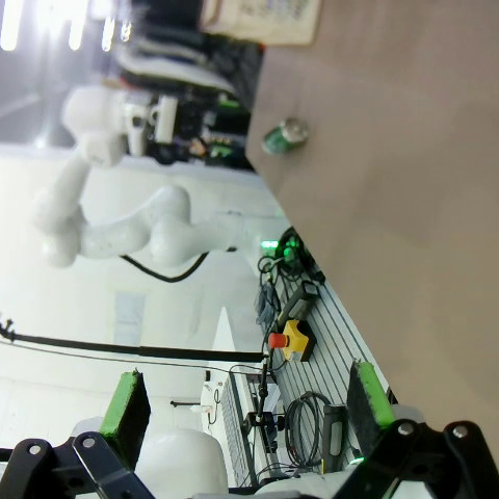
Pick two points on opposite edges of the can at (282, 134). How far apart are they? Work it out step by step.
Real span ≈ 5.4 cm
Edges: (277, 126), (292, 149)
Apparent span = √((292 − 277)² + (149 − 126)²) = 27 px
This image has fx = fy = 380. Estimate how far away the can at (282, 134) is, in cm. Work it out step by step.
Distance = focal length × real span ÷ apparent span = 380 × 5.4 ÷ 27 = 76.0 cm
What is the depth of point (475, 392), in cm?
25.7
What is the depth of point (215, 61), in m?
1.80
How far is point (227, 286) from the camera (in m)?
2.23
